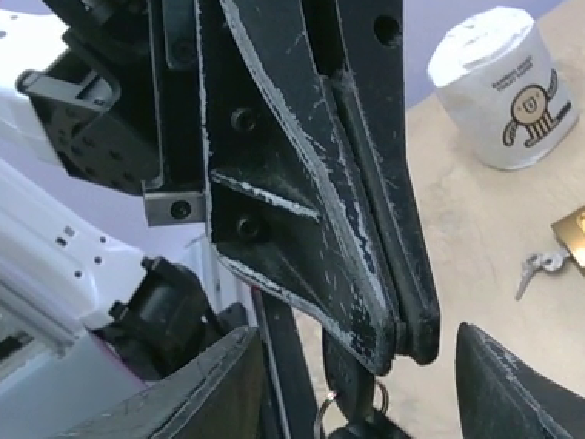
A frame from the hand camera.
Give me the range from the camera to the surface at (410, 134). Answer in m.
The depth at the surface at (410, 134) is 0.722m.

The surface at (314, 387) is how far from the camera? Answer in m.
The distance from the camera to the surface at (314, 387) comes out to 0.523m.

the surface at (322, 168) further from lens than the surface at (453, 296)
No.

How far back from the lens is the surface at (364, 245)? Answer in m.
The surface at (364, 245) is at a depth of 0.119m.

